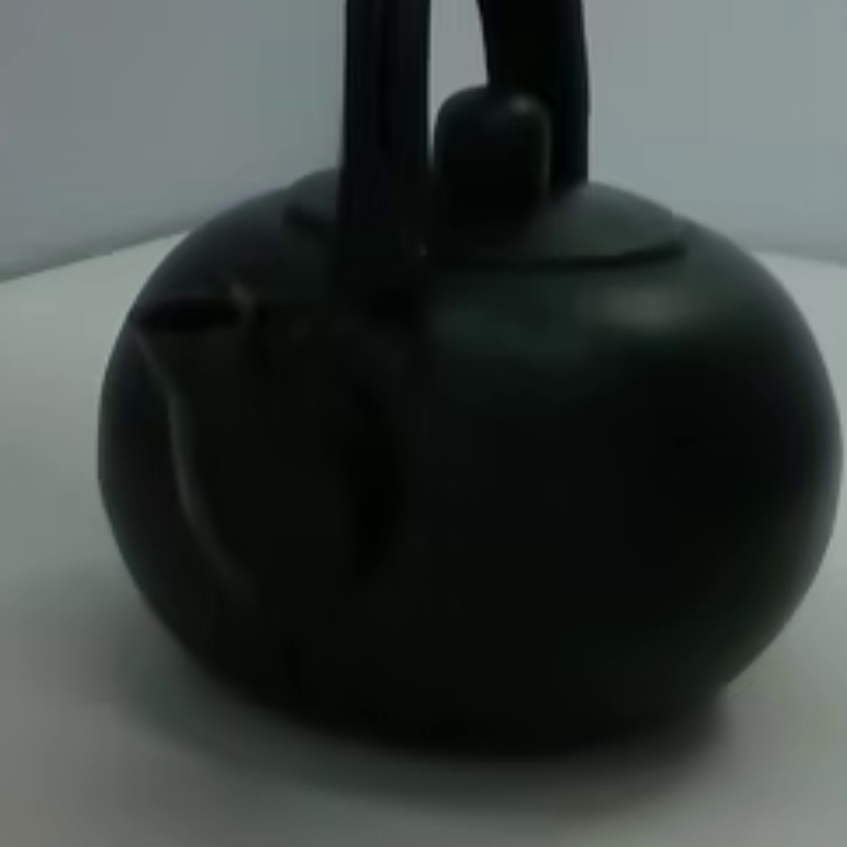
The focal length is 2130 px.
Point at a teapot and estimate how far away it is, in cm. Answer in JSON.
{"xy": [470, 442], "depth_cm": 33.0}
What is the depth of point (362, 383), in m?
0.33
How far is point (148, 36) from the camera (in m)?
0.71
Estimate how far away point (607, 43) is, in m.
0.80
